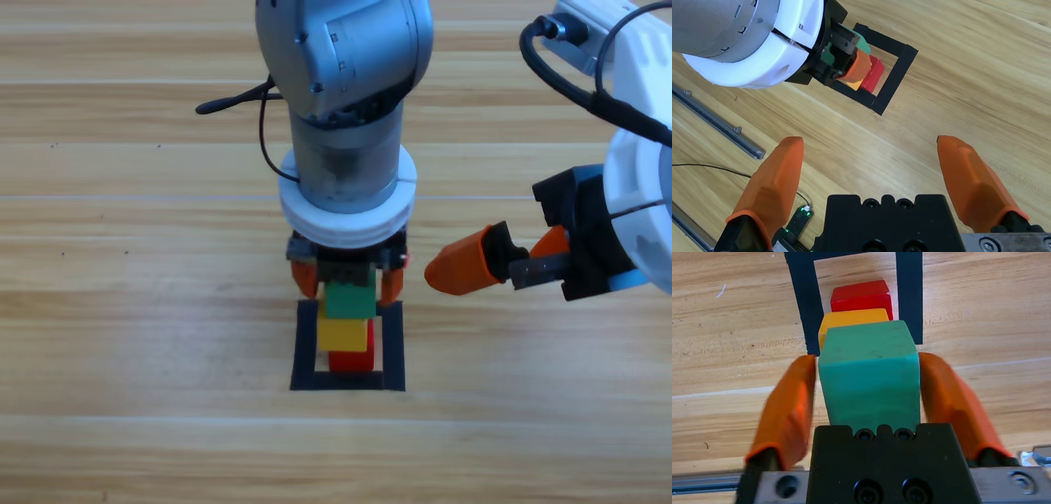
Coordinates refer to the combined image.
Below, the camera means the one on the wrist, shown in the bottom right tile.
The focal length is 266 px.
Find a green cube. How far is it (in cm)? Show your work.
Pixel: (867, 368)
Endpoints: (819, 373), (919, 368)
Span in pixels = sqrt((919 - 819)^2 + (373 - 368)^2) = 100 px
Real span: about 4.0 cm
Depth = focal length * real span / span in pixels = 266 * 4.0 / 100 = 10.6 cm
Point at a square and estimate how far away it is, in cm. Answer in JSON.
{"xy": [904, 267], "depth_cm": 20.2}
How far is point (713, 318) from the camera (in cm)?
22.4
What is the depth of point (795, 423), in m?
0.101
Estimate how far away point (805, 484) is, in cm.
7.2
